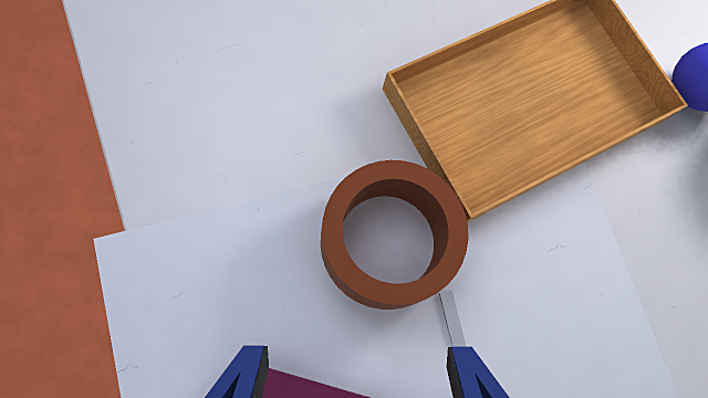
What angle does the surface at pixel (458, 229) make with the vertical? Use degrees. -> About 90 degrees
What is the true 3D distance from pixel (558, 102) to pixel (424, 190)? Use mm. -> About 165 millimetres
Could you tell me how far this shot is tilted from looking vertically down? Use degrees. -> About 16 degrees
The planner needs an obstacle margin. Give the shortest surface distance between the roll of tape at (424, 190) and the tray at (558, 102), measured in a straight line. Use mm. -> About 8 millimetres
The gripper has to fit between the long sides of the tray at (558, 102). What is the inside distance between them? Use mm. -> About 129 millimetres
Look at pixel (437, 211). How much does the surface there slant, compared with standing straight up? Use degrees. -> About 1 degree
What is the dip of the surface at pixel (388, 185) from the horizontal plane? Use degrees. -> About 90 degrees
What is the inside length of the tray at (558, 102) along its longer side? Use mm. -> About 209 millimetres
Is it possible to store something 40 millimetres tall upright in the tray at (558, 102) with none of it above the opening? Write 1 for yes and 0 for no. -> 0
